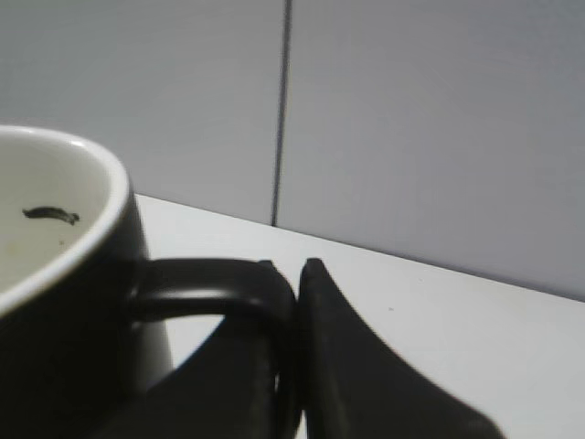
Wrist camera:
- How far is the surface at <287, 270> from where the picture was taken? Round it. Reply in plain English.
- Looking through the camera, the surface at <287, 270> is about 0.30 m away.
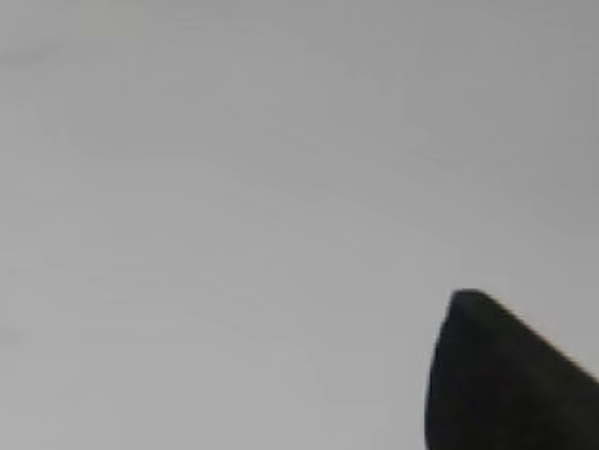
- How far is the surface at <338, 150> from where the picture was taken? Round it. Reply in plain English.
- Looking through the camera, the surface at <338, 150> is about 0.41 m away.
